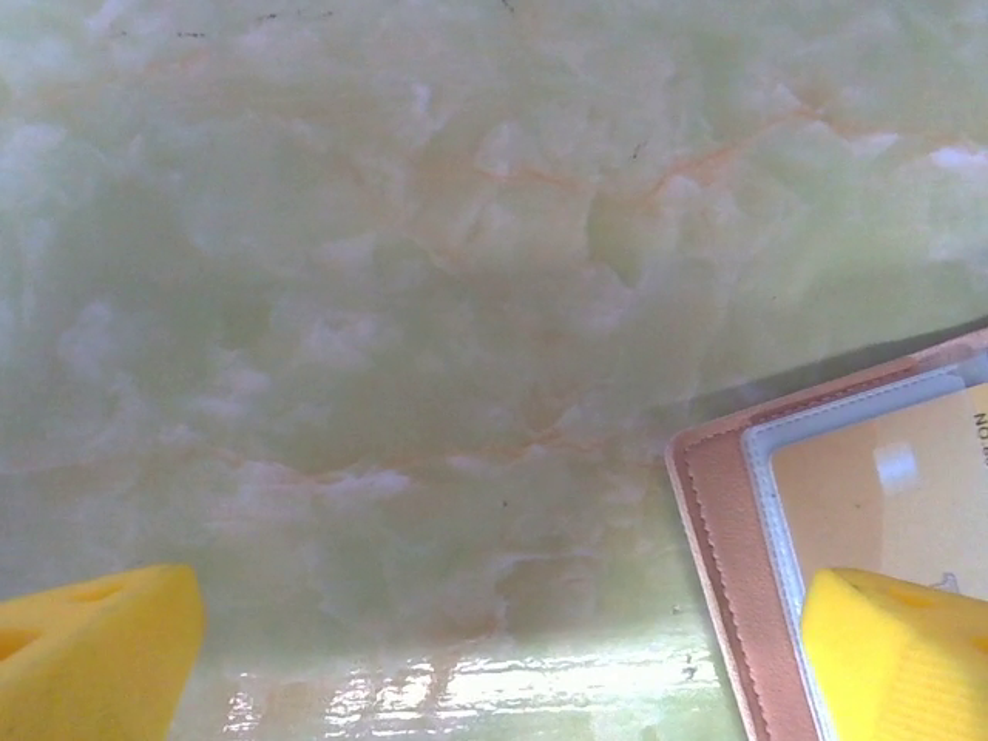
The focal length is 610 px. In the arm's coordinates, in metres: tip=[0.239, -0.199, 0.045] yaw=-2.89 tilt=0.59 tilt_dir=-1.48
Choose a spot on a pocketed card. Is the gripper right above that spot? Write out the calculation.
Pocketed card: pixel (880, 494)
Going straight down, the gripper lands at: (485, 523)
Offset right in the picture ≈ 0.082 m
Offset up in the picture ≈ 0.007 m
Picture right, in the arm's axes = (cos(yaw), sin(yaw)) = (cos(-2.89), sin(-2.89)) = (-0.969, -0.249)
Picture up, in the arm's axes = (-sin(yaw), cos(yaw)) = (0.249, -0.969)
Move = offset right · picture right + offset up · picture up = 0.082 · (-0.969, -0.249) + 0.007 · (0.249, -0.969) = (-0.078, -0.027) m
New position = tip + move = (0.239, -0.199) + (-0.078, -0.027) = (0.161, -0.226) m
Length of the move = √((-0.078)² + (-0.027)²) = 0.083 m
Lined up (within 0.02 m)? 0.083 ≥ 0.02, so no
